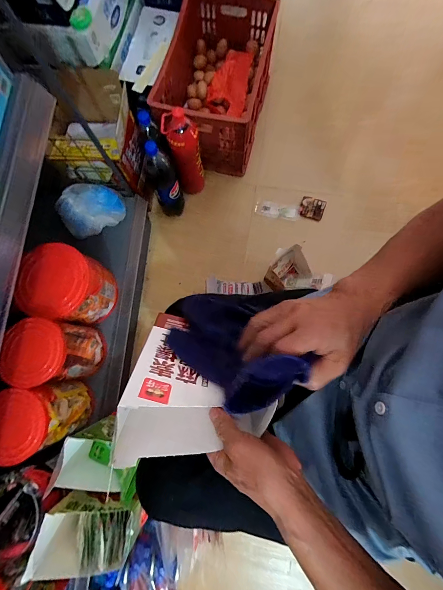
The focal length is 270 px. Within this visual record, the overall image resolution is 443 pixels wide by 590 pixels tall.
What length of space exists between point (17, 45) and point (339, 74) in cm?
115.3

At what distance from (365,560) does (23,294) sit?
66.2cm

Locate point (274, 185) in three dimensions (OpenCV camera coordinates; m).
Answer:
(0.198, -0.405, 1.014)

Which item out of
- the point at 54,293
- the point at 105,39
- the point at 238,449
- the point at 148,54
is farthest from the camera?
the point at 148,54

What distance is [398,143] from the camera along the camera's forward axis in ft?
3.664

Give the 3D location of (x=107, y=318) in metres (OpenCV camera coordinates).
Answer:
(-0.312, 0.065, 0.749)

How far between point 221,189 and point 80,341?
69.3 cm

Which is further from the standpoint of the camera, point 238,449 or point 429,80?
point 429,80

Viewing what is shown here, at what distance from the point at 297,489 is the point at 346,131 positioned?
1.253 metres

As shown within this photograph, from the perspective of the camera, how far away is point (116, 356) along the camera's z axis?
72.9 cm

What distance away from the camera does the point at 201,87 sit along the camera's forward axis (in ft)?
3.215

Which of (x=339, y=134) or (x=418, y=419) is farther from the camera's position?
(x=339, y=134)

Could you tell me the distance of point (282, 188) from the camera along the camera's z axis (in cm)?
100.8

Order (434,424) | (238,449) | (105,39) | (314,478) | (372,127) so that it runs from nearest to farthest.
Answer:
1. (434,424)
2. (238,449)
3. (314,478)
4. (105,39)
5. (372,127)

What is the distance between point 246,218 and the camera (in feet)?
3.258

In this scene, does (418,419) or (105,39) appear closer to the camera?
(418,419)

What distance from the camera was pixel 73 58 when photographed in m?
0.728

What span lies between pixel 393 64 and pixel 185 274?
1214mm

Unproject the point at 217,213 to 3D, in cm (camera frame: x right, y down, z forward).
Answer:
(-1.3, -29.2, 98.0)

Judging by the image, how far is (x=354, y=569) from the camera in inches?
9.34

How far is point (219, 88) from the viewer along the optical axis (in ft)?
3.111

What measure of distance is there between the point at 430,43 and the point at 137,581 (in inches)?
75.79

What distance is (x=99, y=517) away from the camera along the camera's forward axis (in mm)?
499
